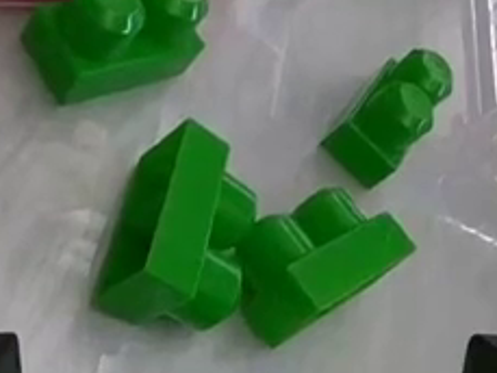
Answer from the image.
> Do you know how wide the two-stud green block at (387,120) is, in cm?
approx. 3.2cm
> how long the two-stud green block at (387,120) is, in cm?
approx. 6.5cm
